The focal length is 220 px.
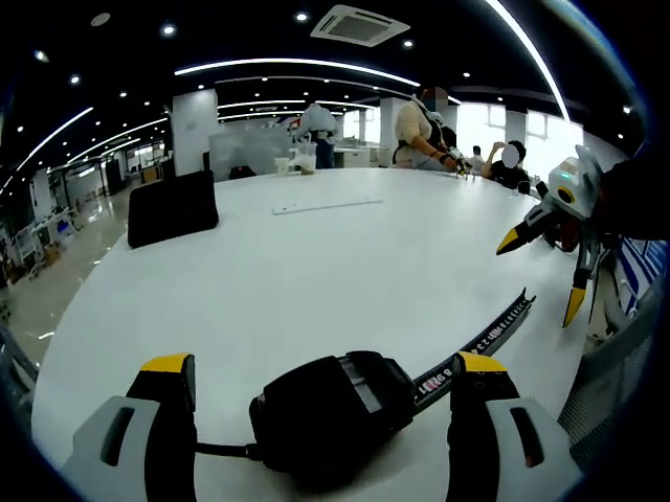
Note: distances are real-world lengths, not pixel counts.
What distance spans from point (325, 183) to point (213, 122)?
14.771 feet

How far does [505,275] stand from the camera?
0.288 metres

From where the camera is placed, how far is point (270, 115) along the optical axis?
16.507 ft

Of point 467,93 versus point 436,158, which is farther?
point 467,93

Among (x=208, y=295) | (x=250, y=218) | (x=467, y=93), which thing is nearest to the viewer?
(x=208, y=295)

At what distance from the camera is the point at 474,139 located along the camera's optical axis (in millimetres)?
4102

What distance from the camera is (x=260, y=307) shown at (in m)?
0.238

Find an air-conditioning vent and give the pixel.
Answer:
[358, 21]

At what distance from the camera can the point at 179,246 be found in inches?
14.35

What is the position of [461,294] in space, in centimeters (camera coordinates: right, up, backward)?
(17.5, -5.4, -25.6)

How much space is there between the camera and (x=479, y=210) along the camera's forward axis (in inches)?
23.65

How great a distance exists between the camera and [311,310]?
23.9 centimetres

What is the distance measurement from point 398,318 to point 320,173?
903 millimetres

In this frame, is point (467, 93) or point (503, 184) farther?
point (467, 93)

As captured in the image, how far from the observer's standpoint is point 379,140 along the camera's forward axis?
17.952ft

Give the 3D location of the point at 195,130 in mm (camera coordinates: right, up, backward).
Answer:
(-2780, 2555, -3427)

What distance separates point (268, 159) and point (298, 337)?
1.066 meters

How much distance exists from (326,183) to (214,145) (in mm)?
664
